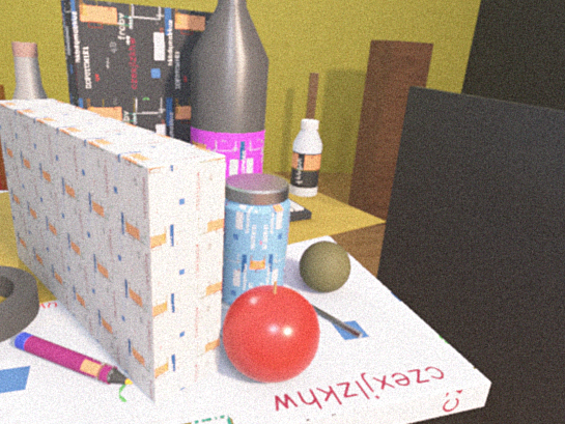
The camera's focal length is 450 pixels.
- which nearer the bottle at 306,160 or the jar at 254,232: The jar
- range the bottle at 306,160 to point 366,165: 2.061m
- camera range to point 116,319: 0.343m
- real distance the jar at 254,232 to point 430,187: 0.567m
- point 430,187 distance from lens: 0.889m
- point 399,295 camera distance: 1.000m
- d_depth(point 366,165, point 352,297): 2.295m
